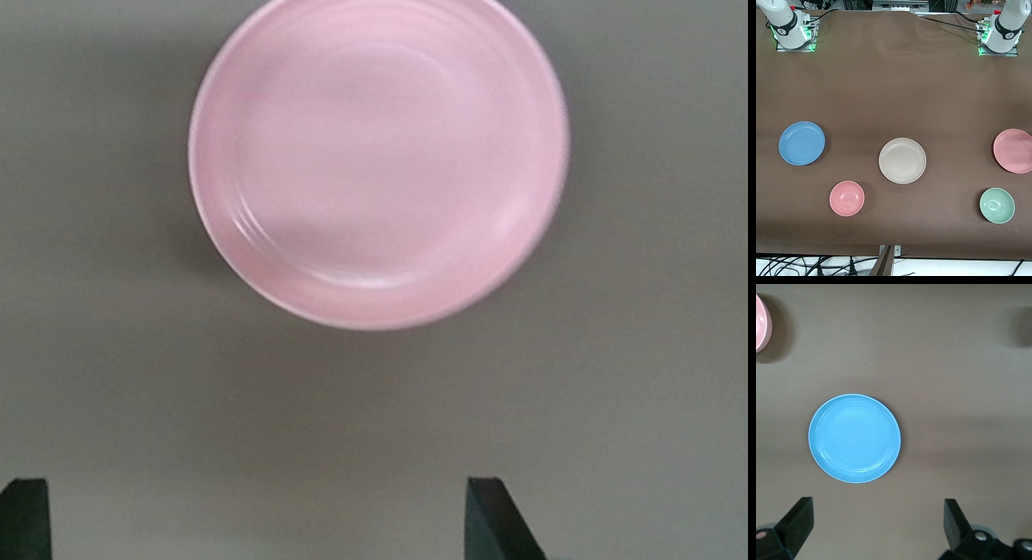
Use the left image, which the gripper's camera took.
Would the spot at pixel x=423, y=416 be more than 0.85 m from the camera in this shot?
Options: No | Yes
No
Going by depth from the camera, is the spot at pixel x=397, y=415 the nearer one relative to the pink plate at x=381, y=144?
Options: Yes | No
No
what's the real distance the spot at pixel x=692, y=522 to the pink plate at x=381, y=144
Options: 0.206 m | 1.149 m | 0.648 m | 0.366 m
0.366 m
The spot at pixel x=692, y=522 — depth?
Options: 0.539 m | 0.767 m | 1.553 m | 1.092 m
0.539 m
